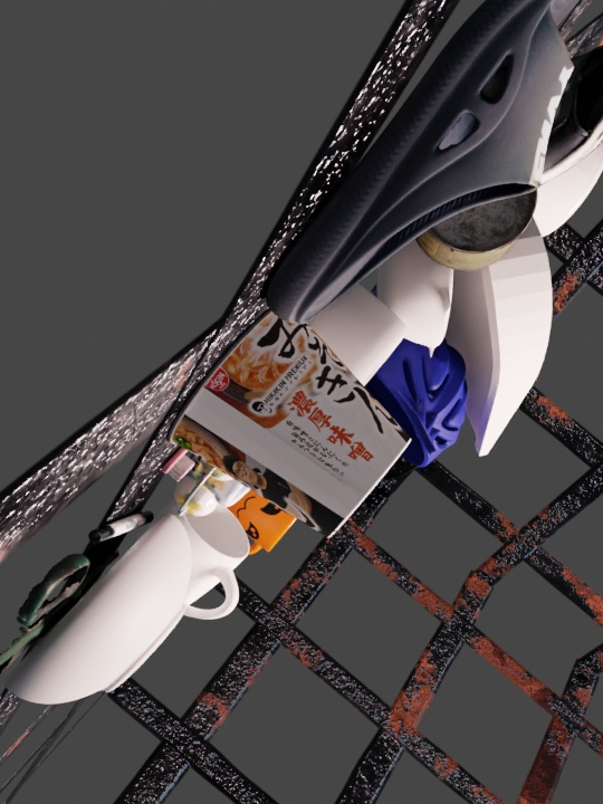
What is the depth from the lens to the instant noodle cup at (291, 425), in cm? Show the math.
Edges: (219, 365), (370, 491)
Real span parallel to the image plane: about 13.1 cm
Span in pixels = sqrt((370 - 219)^2 + (491 - 365)^2) = 197 px
Focal length: about 1020 px
Depth = focal length * real span / span in pixels = 1020 * 13.1 / 197 = 67.8 cm
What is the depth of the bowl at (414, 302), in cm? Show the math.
Edges: (413, 241), (413, 342)
Real span parallel to the image plane: about 8.6 cm
Span in pixels = 342 - 241 = 101 px
Depth = focal length * real span / span in pixels = 1020 * 8.6 / 101 = 86.9 cm
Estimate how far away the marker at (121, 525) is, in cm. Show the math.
Edges: (89, 538), (153, 515)
Real span parallel to the image plane: about 4.9 cm
Span in pixels = sqrt((153 - 89)^2 + (538 - 515)^2) = 68 px
Depth = focal length * real span / span in pixels = 1020 * 4.9 / 68 = 73.5 cm
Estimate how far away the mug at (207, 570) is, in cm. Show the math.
Edges: (208, 514), (223, 617)
Real span parallel to the image plane: about 9.2 cm
Span in pixels = sqrt((223 - 208)^2 + (617 - 514)^2) = 104 px
Depth = focal length * real span / span in pixels = 1020 * 9.2 / 104 = 90.2 cm
